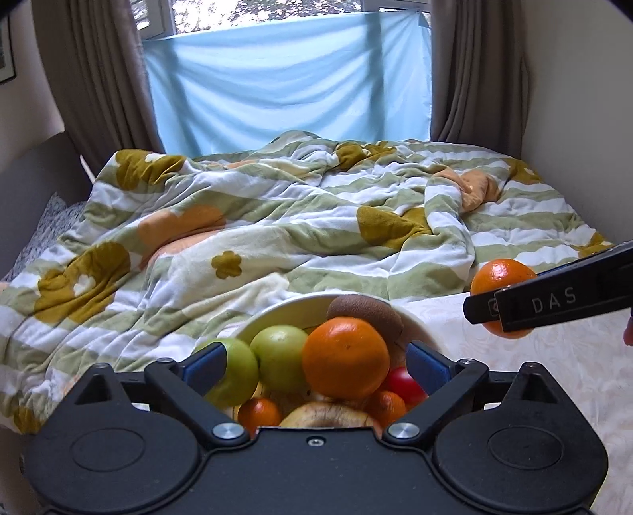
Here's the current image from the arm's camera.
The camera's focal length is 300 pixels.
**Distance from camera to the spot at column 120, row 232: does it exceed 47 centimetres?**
Yes.

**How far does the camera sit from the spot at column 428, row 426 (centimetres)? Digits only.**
6.0

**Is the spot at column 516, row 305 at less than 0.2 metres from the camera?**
Yes.

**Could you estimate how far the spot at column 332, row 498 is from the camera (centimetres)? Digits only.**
4.0

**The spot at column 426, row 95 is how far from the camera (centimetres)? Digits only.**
122.3

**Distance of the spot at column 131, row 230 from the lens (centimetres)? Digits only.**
65.8

